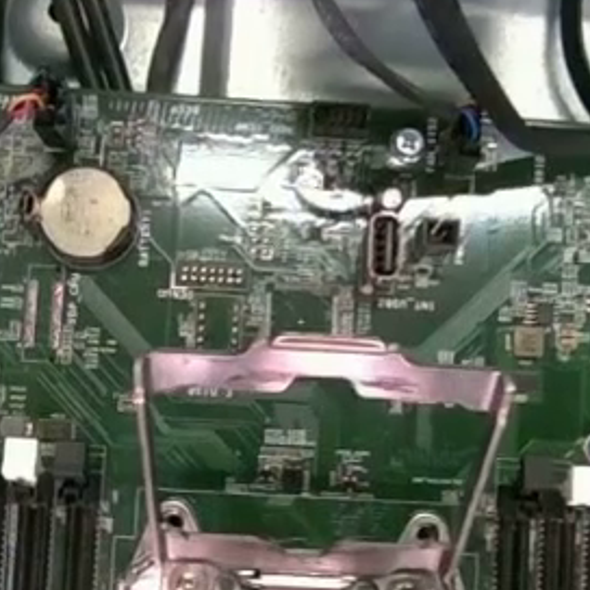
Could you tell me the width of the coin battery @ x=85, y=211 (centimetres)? Maybe 2.3 cm.
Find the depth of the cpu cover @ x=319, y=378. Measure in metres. About 0.192 m from the camera.
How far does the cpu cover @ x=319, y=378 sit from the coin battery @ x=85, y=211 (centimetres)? It's about 6.3 cm.
